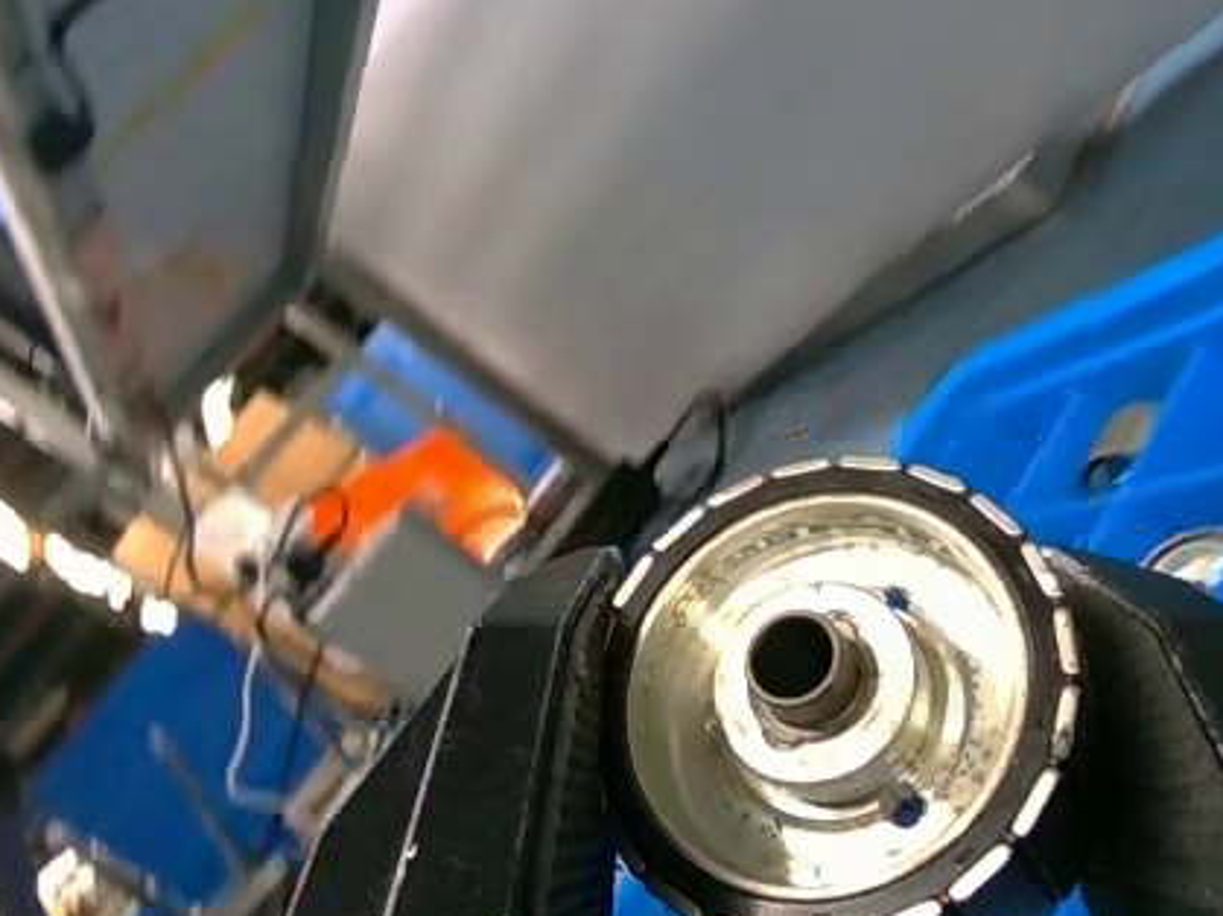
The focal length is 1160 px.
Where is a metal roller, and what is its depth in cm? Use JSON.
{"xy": [847, 736], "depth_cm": 8.2}
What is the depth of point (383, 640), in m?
0.888
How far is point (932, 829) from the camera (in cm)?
8.1
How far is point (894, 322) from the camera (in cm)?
78.2
